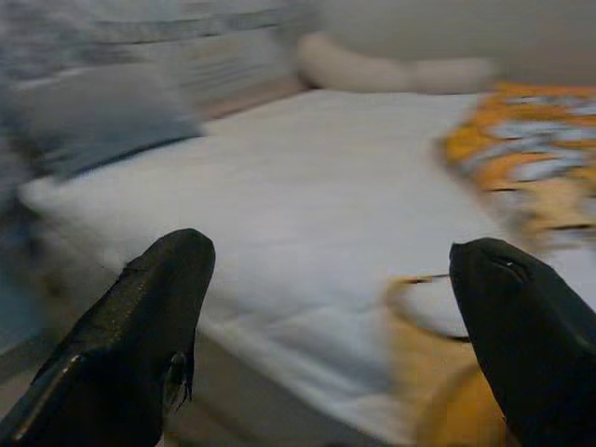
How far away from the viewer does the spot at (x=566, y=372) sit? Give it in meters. About 0.06 meters from the camera.
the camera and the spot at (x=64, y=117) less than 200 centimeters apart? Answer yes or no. Yes
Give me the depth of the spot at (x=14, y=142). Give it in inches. Around 34 inches.
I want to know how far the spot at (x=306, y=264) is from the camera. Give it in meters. I'd say 0.48 meters.
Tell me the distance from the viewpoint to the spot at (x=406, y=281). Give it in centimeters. The camera is 39 centimeters from the spot at (x=406, y=281).
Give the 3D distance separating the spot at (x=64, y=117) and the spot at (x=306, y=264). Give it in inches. Just about 28 inches.
